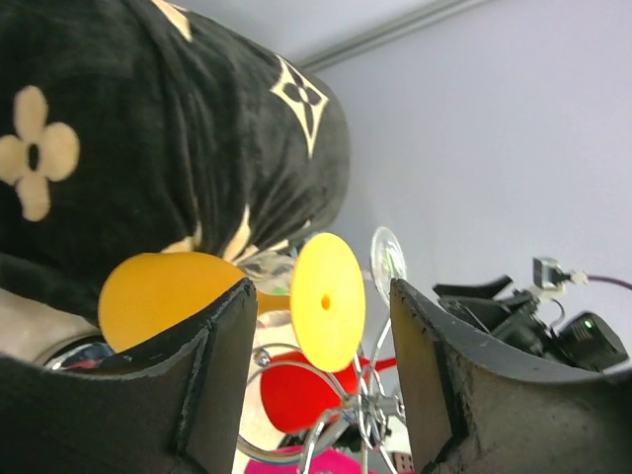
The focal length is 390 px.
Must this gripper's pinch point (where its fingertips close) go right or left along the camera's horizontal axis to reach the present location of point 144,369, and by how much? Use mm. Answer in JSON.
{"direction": "left", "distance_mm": 31}

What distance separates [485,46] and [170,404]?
0.92m

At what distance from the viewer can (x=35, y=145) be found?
333mm

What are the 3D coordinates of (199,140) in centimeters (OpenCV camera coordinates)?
(-11.6, -9.2, 36.8)

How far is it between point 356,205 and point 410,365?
2.905ft

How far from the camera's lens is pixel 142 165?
1.120 ft

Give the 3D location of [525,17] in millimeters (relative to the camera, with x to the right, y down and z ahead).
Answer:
(407, -438, 758)

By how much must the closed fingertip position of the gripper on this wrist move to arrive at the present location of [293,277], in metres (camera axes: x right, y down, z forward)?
(-0.014, 0.001, 0.041)

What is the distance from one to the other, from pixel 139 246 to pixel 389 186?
690 millimetres

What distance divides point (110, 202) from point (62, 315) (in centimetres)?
15.5

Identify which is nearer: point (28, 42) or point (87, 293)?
point (28, 42)

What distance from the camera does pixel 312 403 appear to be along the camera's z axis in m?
0.38

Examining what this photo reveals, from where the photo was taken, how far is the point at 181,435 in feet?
0.24

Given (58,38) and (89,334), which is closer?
(58,38)

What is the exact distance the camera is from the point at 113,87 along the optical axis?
12.97 inches

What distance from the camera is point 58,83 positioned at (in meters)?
0.32

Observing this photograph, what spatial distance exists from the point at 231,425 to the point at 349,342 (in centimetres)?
12.1

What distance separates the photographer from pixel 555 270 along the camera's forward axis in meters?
0.53

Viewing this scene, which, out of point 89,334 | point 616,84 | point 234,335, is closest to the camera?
point 234,335

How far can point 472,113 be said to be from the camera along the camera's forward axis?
83.4 cm

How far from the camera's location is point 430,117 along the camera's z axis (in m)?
0.87

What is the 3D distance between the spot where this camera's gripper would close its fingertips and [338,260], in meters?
0.08

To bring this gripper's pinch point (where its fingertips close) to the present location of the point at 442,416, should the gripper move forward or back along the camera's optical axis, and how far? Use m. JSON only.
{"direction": "back", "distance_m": 0.068}

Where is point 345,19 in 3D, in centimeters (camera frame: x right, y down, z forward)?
(4.8, -43.9, 77.0)

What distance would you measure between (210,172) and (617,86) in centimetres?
79.3

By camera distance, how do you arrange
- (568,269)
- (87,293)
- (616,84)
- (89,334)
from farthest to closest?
(568,269)
(616,84)
(89,334)
(87,293)

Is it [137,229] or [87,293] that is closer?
[137,229]
